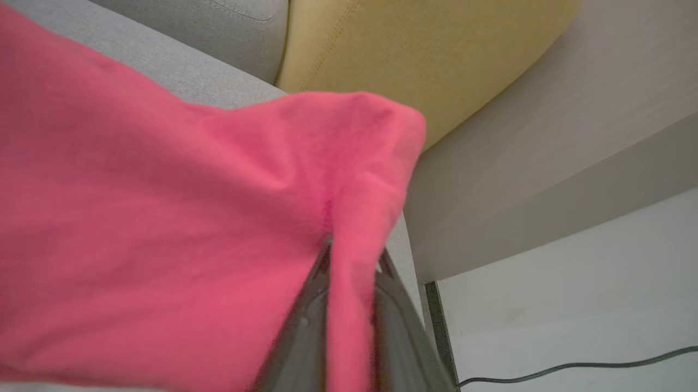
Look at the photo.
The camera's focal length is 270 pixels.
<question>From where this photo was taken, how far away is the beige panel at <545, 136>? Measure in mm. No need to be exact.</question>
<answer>380 millimetres or so.</answer>
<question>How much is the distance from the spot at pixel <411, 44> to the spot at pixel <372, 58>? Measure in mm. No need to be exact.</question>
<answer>About 55 millimetres.</answer>
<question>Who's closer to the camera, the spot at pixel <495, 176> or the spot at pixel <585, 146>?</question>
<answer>The spot at pixel <585, 146> is closer to the camera.</answer>
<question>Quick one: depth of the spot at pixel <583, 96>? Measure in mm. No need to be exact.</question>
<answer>350 millimetres or so.</answer>
